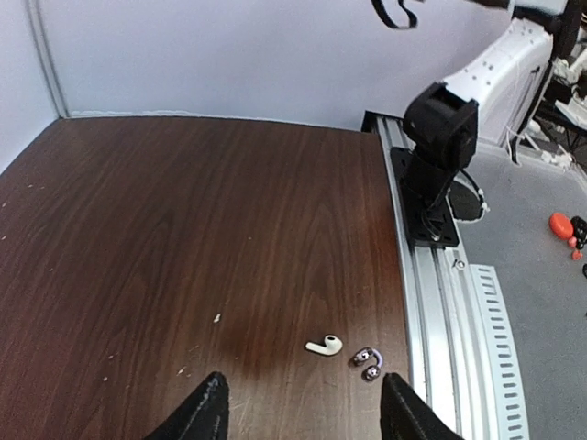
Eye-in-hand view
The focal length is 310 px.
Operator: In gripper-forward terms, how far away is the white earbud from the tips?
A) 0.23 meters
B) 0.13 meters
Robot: B
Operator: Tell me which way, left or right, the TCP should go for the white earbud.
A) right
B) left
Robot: A
